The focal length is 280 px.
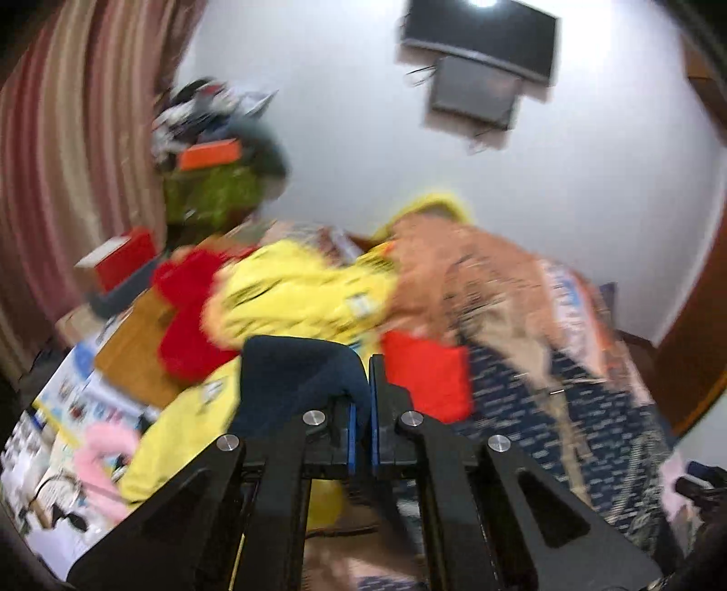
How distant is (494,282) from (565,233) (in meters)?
1.089

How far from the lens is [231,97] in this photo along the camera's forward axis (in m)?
1.028

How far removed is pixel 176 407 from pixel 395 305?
39.4 cm

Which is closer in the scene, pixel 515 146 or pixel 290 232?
pixel 290 232

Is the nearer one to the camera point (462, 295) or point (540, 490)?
point (540, 490)

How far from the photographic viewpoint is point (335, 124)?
1243mm

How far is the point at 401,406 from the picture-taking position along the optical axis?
0.086 metres

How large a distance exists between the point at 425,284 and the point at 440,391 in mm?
217

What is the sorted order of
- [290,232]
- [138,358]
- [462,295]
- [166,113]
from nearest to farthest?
[138,358] → [462,295] → [290,232] → [166,113]

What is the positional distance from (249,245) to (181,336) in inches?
21.52

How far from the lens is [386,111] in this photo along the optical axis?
1154mm

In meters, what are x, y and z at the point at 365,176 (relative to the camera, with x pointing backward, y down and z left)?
(-1.369, -0.609, -0.009)

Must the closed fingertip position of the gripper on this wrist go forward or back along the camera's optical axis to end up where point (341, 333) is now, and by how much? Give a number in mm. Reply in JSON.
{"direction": "forward", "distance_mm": 245}

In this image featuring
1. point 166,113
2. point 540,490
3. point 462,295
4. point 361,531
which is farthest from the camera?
point 166,113

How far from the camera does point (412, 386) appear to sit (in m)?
0.353

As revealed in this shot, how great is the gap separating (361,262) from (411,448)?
0.529 m

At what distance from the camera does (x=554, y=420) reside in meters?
0.297

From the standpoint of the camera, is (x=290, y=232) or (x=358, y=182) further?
(x=358, y=182)

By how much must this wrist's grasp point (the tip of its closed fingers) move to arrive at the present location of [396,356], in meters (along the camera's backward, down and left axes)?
(-0.264, 0.057, -0.049)

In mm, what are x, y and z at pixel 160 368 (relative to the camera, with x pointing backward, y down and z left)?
(-376, 129, 350)

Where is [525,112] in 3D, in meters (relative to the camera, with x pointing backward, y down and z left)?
(-0.966, -0.873, -0.782)

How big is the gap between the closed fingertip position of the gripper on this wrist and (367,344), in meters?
0.261

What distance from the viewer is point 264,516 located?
4.1cm

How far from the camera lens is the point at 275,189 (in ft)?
4.966

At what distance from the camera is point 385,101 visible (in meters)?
1.126

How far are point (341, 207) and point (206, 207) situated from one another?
722 mm

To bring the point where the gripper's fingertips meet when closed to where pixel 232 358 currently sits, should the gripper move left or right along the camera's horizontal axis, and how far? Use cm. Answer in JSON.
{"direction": "left", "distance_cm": 18.7}
